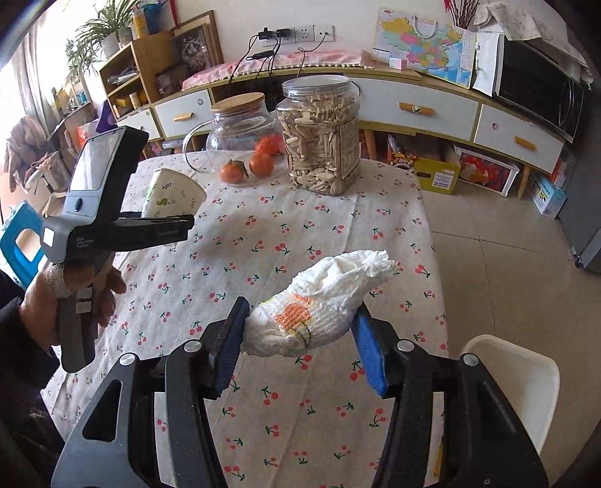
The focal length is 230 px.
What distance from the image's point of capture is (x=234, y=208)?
0.311 m

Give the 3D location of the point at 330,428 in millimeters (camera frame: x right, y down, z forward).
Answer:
(23, 142, 137)

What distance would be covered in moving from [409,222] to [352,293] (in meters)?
0.206

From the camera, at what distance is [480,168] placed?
0.701 meters

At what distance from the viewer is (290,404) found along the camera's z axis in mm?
153

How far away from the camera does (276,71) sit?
643mm

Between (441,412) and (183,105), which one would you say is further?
(183,105)

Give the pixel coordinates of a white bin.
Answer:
(515, 390)

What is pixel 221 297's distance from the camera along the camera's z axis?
0.738ft

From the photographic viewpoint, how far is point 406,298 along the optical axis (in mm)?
205

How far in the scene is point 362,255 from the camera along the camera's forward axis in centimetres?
11.7

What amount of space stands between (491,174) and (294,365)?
1.034 meters

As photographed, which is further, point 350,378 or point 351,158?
point 351,158

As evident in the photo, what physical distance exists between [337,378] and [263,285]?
116 mm

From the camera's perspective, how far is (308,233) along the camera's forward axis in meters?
0.267

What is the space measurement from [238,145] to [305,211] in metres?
0.140

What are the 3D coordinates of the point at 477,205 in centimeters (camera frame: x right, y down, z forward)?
(68.4, -15.4, 69.3)

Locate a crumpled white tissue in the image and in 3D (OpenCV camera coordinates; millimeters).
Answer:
(323, 304), at (10, 27, 101)

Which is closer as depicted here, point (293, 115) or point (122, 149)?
point (122, 149)
